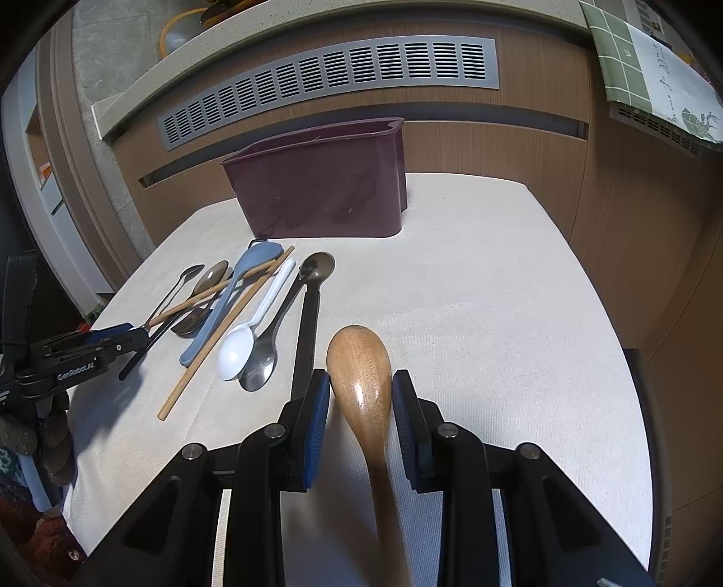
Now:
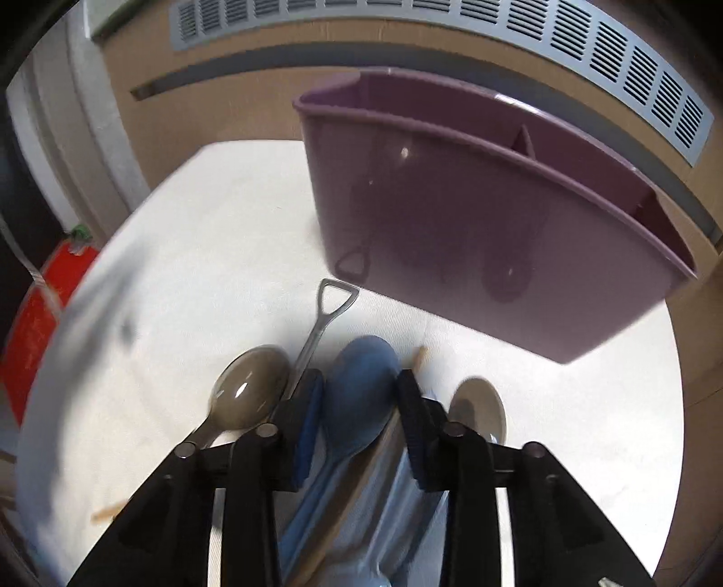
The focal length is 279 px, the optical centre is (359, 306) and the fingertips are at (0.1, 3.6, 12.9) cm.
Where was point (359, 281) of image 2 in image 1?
[269, 236]
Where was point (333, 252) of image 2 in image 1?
[256, 229]
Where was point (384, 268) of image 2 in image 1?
[281, 230]
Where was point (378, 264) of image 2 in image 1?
[278, 229]
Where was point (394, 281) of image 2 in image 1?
[284, 233]
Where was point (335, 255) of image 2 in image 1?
[258, 230]
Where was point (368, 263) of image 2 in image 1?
[274, 229]
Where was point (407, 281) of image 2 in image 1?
[290, 231]
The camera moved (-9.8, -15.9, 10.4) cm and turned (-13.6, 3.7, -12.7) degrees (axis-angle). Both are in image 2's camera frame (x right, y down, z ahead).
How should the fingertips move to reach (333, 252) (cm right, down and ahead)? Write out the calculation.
Match in image 1: (256, 229)
Lens distortion: too large to triangulate
Depth by eye ≈ 15.8 cm
Right of the camera = (x - centre x) * depth / focal length = (333 - 359) * 15.8 / 279 = -1.5 cm
Down from the camera = (y - centre y) * depth / focal length = (252 - 306) * 15.8 / 279 = -3.1 cm
From the fingertips = (right, down, depth) - fingertips = (-1.5, -3.1, 15.8) - (0.1, 3.6, 12.9) = (-1.6, -6.7, 2.9) cm
Would closing now pinch that exact spot? no
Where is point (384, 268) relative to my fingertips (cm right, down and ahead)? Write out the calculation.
Match in image 1: (281, 230)
Lens distortion: too large to triangulate
Depth by eye ≈ 14.9 cm
Right of the camera = (x - centre x) * depth / focal length = (384 - 359) * 14.9 / 279 = 1.3 cm
Down from the camera = (y - centre y) * depth / focal length = (268 - 306) * 14.9 / 279 = -2.0 cm
From the fingertips = (right, down, depth) - fingertips = (1.3, -2.0, 14.9) - (0.1, 3.6, 12.9) = (1.2, -5.6, 2.0) cm
Would closing now pinch that exact spot? no
